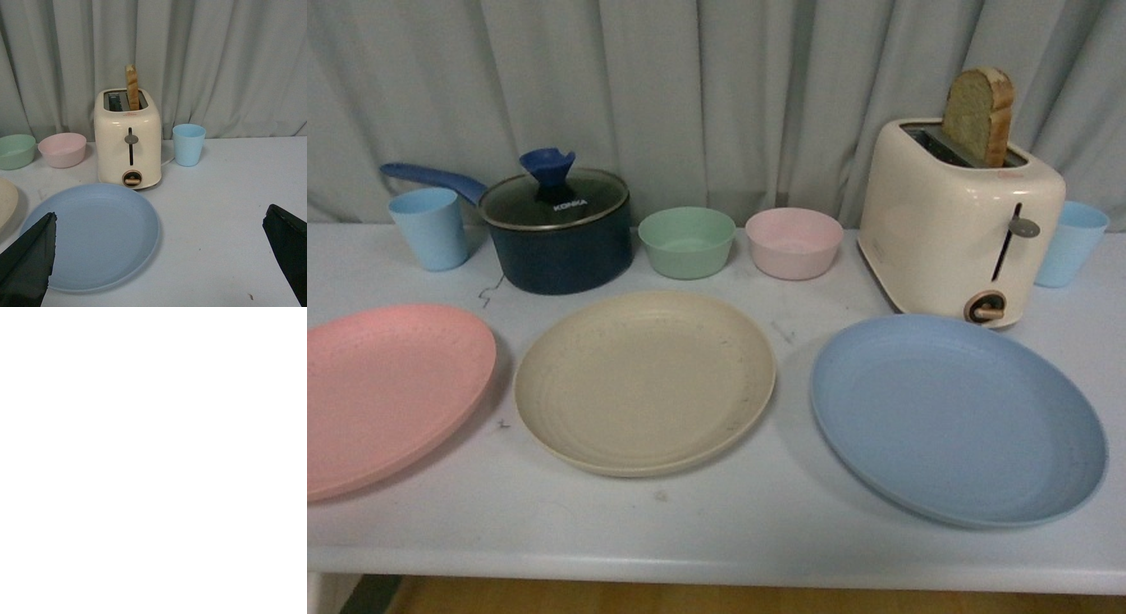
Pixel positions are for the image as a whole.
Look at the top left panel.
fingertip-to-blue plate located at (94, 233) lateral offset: Left 6.9 cm
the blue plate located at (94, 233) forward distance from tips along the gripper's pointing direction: 23.1 cm
